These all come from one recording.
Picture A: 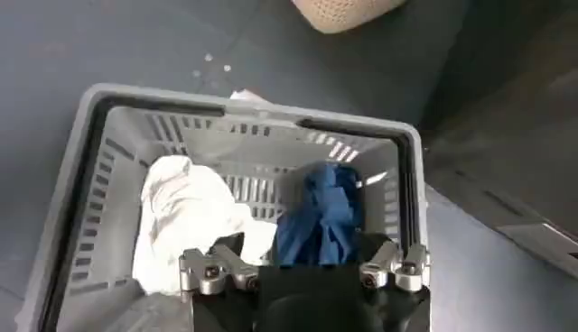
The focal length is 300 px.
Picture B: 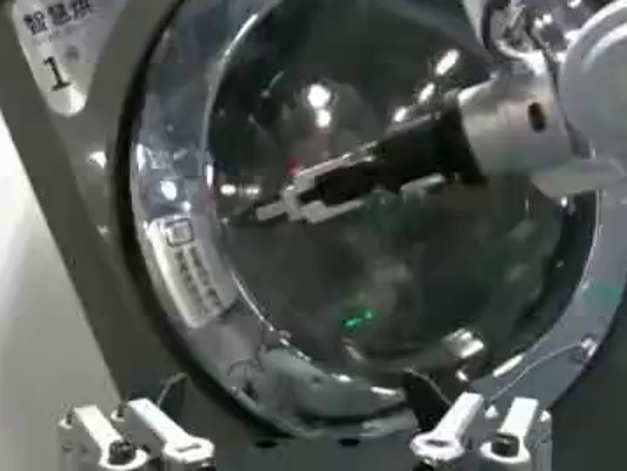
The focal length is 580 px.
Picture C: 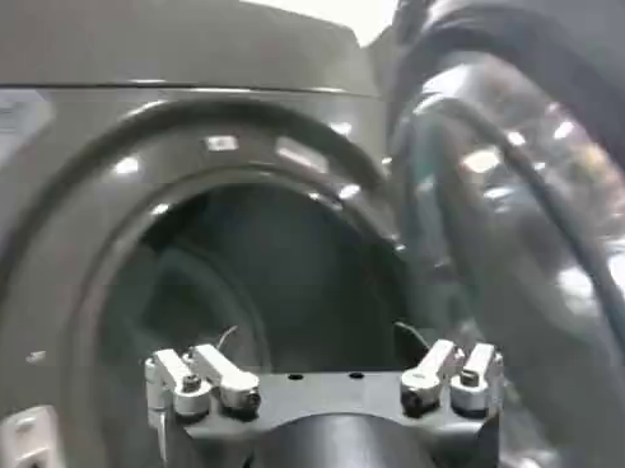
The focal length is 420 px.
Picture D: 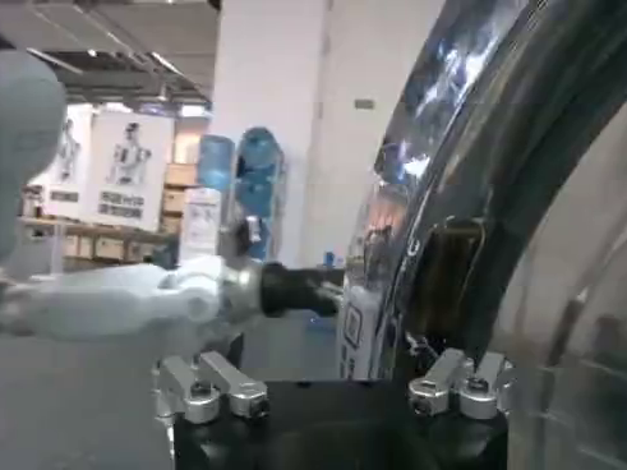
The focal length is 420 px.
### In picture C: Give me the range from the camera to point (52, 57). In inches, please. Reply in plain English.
The range from the camera to point (52, 57) is 15.1 inches.

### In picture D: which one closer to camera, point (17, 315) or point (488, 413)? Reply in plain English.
The nearer to the camera, of point (17, 315) and point (488, 413), is point (488, 413).

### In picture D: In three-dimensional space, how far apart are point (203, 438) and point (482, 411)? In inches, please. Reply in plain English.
Straight-line distance, point (203, 438) to point (482, 411): 3.3 inches.

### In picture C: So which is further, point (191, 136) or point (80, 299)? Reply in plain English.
For point (191, 136) versus point (80, 299), the deeper object is point (191, 136).

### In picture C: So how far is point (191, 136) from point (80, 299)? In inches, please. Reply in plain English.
The Euclidean distance from point (191, 136) to point (80, 299) measures 7.9 inches.

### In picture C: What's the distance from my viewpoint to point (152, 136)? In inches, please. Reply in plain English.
The camera's distance to point (152, 136) comes out to 16.5 inches.

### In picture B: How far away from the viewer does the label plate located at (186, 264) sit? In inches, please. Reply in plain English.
The label plate located at (186, 264) appears at a camera distance of 19.8 inches.

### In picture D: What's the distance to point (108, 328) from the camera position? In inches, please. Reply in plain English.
The camera depth at point (108, 328) is 21.8 inches.

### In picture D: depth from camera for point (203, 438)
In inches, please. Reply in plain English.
Point (203, 438) has a depth from the camera of 4.6 inches.

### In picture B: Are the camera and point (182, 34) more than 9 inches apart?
yep

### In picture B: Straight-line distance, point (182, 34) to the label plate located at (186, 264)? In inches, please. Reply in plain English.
In the real scene, point (182, 34) and the label plate located at (186, 264) are separated by 8.1 inches, point to point.

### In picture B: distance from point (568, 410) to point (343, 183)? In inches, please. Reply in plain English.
As the crow flies, point (568, 410) to point (343, 183) is 14.4 inches.

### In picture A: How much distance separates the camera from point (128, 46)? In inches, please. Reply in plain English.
Point (128, 46) sits 19.5 inches from the camera.

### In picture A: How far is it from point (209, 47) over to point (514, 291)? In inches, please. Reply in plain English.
The real-world distance between point (209, 47) and point (514, 291) is approximately 26.1 inches.

